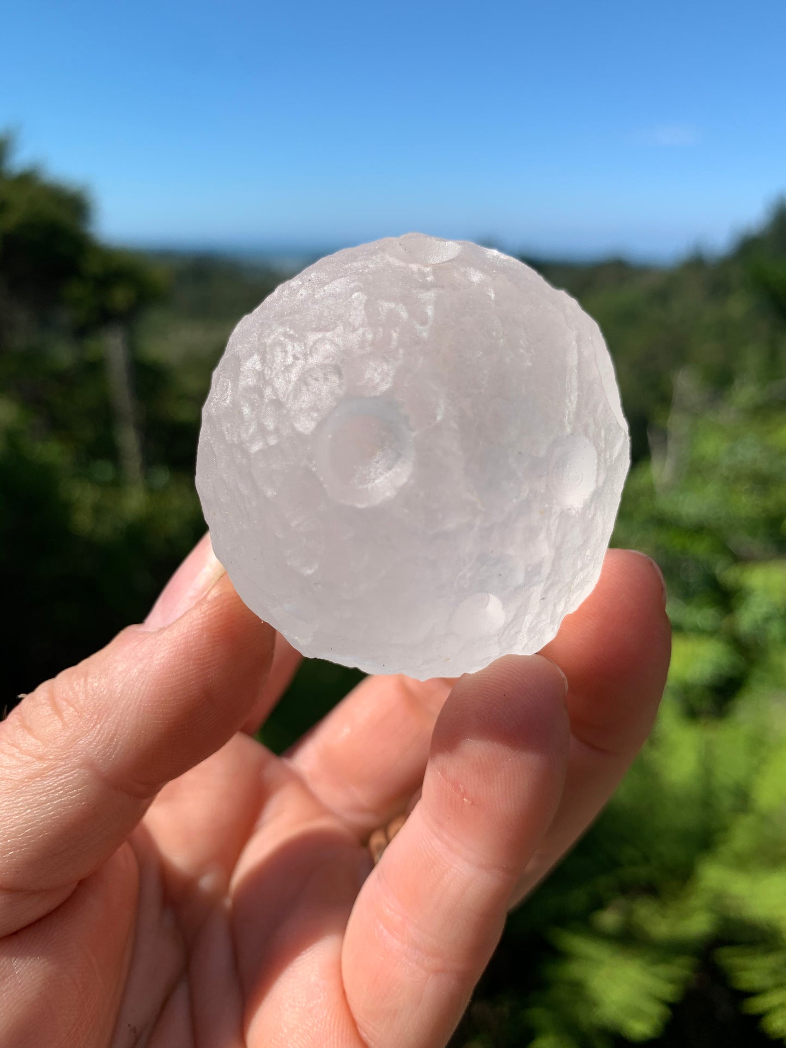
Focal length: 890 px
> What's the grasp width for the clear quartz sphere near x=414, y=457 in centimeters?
Something like 5.7 cm.
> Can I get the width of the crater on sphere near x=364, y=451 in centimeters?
1.3 cm or so.
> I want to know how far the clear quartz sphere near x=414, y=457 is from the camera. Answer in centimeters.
It's 11.0 cm away.
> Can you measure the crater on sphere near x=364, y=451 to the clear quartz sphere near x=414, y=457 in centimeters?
0.7 cm or so.
